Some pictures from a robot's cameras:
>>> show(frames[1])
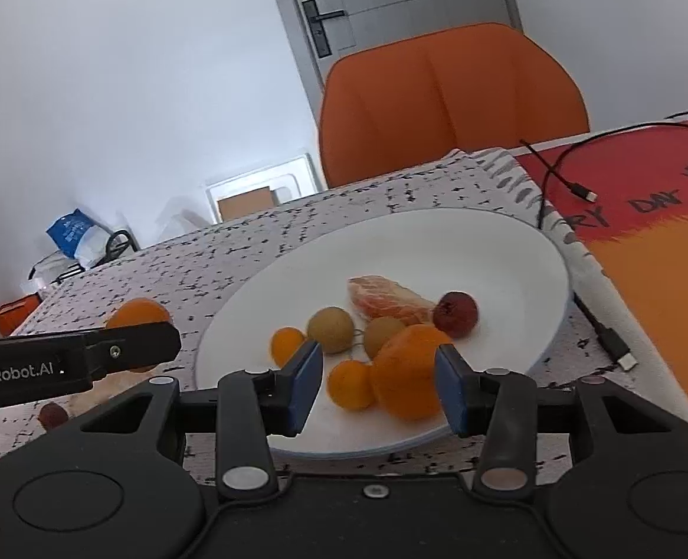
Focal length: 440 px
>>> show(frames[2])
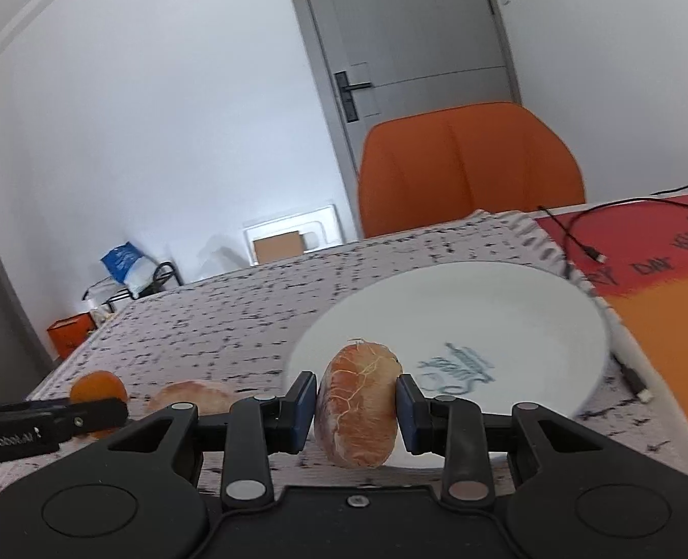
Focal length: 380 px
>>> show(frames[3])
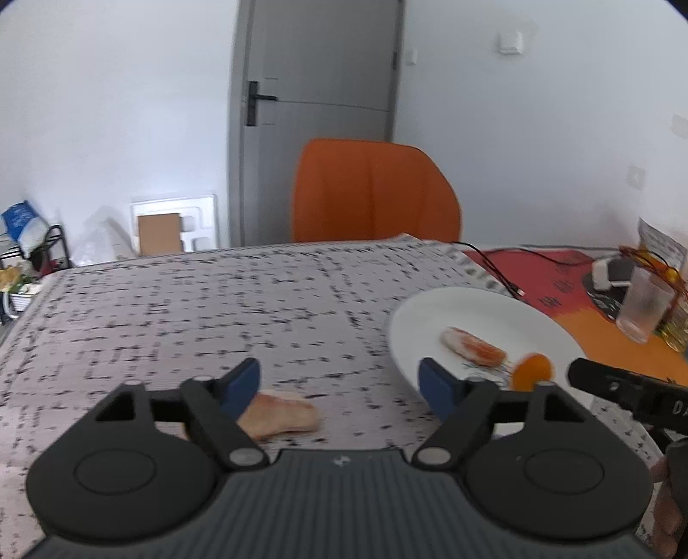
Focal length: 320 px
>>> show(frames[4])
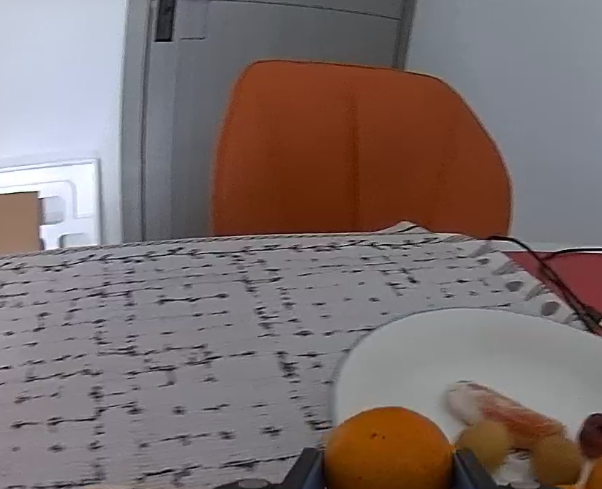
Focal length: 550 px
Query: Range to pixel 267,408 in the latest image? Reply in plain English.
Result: It's about 27.3 centimeters away.
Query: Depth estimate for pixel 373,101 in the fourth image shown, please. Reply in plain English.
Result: About 80.3 centimeters.
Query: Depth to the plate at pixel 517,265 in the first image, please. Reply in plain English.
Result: It's 23.2 centimeters away.
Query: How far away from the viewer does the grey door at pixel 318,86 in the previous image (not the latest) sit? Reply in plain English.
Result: It's about 137.8 centimeters away.
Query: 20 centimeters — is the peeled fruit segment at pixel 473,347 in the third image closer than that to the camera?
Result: No.
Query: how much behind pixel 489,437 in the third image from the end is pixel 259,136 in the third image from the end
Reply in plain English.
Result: The gap is 154.5 centimeters.
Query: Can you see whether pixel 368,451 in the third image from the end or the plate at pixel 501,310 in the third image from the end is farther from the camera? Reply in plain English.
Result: The plate at pixel 501,310 in the third image from the end lies farther out.
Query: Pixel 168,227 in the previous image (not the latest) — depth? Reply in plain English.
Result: It's 142.6 centimeters away.
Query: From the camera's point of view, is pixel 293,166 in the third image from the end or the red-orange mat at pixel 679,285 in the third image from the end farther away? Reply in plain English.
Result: Pixel 293,166 in the third image from the end is further away.
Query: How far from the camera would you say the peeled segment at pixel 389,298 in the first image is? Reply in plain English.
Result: About 25.0 centimeters from the camera.
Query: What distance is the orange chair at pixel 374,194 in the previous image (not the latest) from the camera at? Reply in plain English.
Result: I'd say 78.9 centimeters.
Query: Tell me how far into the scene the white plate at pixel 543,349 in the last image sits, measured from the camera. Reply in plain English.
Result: It's 30.1 centimeters away.
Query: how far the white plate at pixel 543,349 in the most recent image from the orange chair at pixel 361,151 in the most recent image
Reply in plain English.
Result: It's about 54.1 centimeters.
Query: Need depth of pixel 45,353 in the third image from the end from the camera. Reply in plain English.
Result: It's 211.1 centimeters away.
